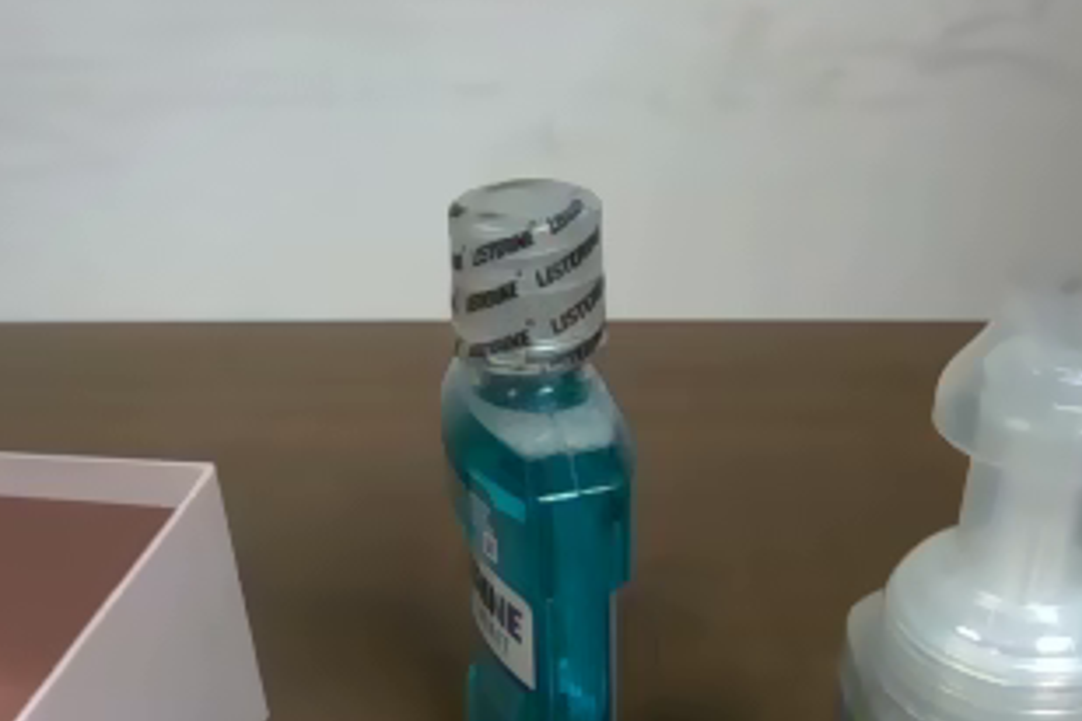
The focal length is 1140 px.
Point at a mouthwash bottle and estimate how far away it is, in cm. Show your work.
Position in the image: (533, 418)
Edge pixels: (469, 546), (627, 534)
Size in the image = √((627 − 469)² + (546 − 534)²) = 158 px
Real size ≈ 3.5 cm
Depth = focal length × real size / size in the image = 1140 × 3.5 / 158 = 25.3 cm
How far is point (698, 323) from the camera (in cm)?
61.8
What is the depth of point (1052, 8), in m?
0.516
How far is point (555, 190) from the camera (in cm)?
23.4
